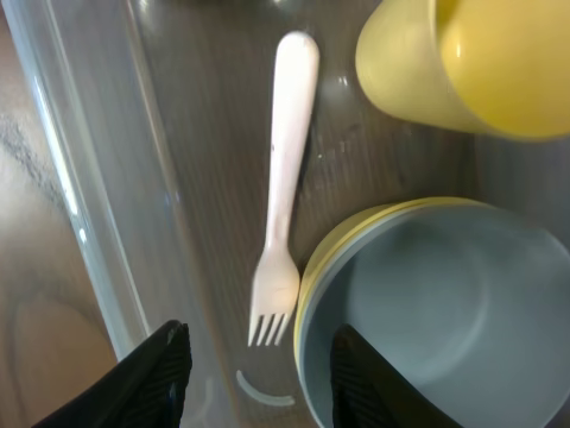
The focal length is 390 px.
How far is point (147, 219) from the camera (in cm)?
19.9
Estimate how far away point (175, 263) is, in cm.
20.4
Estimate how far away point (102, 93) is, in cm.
18.5
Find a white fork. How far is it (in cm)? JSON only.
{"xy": [297, 60], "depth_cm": 18.0}
